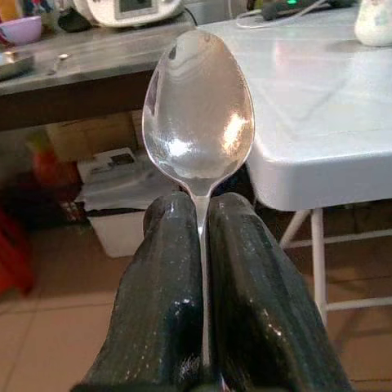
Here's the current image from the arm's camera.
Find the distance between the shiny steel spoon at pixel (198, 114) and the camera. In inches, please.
4.6 inches
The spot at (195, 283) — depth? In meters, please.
0.063 meters
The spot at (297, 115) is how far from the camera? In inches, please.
12.2 inches
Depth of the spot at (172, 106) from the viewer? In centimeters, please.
11.7 centimeters
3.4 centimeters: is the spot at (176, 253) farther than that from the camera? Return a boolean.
True
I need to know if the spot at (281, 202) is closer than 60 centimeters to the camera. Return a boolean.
True
